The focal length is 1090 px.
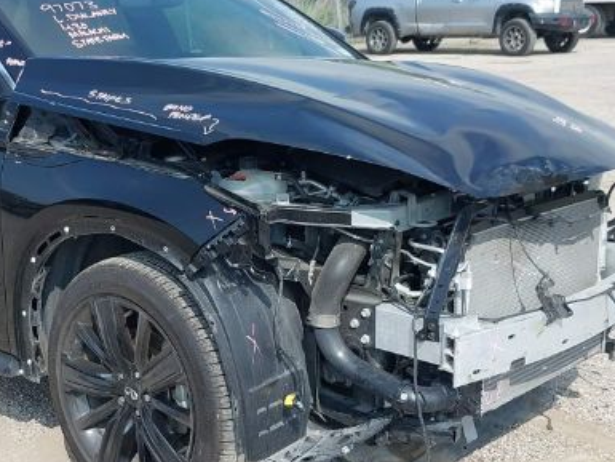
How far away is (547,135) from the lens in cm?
364

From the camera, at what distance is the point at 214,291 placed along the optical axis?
3.30 metres

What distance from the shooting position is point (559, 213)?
373 centimetres

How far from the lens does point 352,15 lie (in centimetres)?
2794

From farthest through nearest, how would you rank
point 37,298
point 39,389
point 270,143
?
point 39,389, point 37,298, point 270,143

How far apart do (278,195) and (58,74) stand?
0.95 meters

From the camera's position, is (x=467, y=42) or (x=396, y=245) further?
(x=467, y=42)

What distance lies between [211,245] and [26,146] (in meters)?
0.92

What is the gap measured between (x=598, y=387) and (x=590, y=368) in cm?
23

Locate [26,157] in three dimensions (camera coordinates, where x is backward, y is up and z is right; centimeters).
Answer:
(-373, 26, -98)

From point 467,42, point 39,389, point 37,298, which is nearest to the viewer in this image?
point 37,298

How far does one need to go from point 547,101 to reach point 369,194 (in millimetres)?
1194

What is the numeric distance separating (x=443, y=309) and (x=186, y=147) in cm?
95

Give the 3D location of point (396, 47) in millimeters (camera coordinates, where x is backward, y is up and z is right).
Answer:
(-28999, 4845, 2341)

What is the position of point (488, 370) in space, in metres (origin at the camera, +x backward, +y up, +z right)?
(-3.32, -0.42, 0.54)

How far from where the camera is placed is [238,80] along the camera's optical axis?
346 cm

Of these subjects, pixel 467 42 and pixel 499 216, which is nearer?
pixel 499 216

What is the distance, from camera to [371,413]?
3.51 meters

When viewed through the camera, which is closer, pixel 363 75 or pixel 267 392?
pixel 267 392

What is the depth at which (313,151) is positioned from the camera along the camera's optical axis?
3185 millimetres

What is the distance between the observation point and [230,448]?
3317 mm

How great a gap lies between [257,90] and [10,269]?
1163 millimetres

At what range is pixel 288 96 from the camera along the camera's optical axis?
3.34 m
